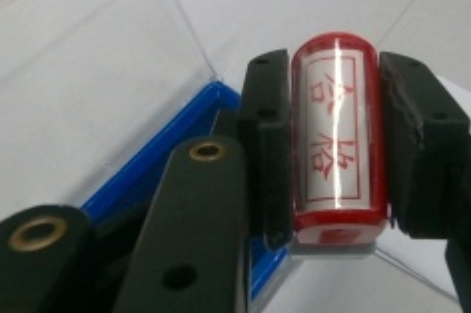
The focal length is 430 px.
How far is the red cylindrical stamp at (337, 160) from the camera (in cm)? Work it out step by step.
True span ≈ 5.1 cm
Edges: (331, 35), (342, 244)
Span in pixels = √((342 - 331)² + (244 - 35)²) = 209 px
Distance = focal length × true span / span in pixels = 430 × 5.1 / 209 = 10.5 cm
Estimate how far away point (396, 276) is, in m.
0.196
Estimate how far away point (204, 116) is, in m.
0.212
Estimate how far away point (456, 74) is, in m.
0.257
